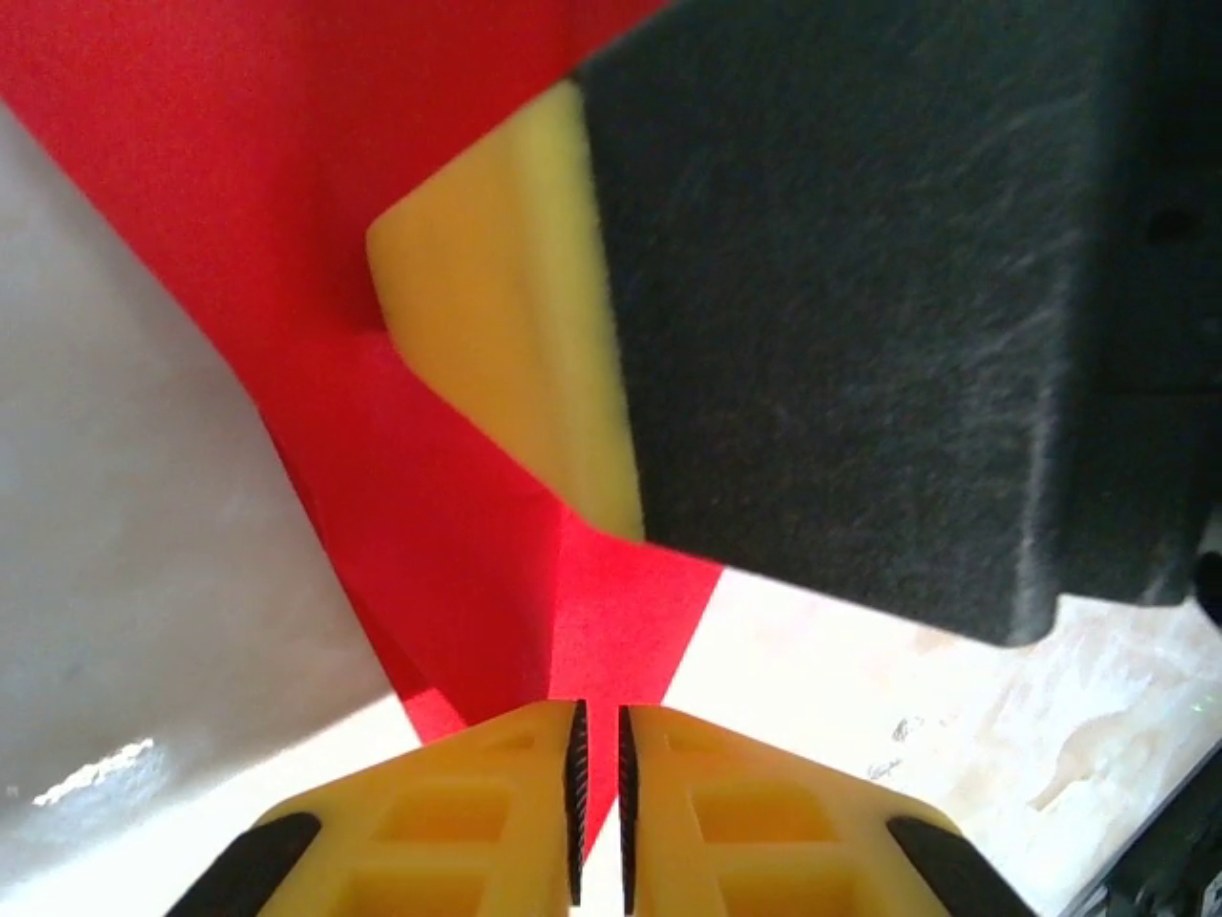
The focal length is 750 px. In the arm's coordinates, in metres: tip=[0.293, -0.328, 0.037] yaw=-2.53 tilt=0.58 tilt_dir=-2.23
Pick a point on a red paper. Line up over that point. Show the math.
Red paper: at (231, 172)
Where the gripper would land: (529, 663)
Error right in the picture ≈ -0.032 m
Error up in the picture ≈ 0.066 m
Picture right, in the arm's axes = (cos(yaw), sin(yaw)) = (cos(-2.53), sin(-2.53)) = (-0.819, -0.574)
Picture up, in the arm's axes = (-sin(yaw), cos(yaw)) = (0.574, -0.819)
Move = error right × picture right + error up × picture up = -0.032 × (-0.819, -0.574) + 0.066 × (0.574, -0.819) = (0.064, -0.036) m
New position = tip + move = (0.293, -0.328) + (0.064, -0.036) = (0.357, -0.364) m
Length of the move = √(0.064² + (-0.036)²) = 0.073 m
Lined up already (within 0.02 m)? 0.073 ≥ 0.02, so no
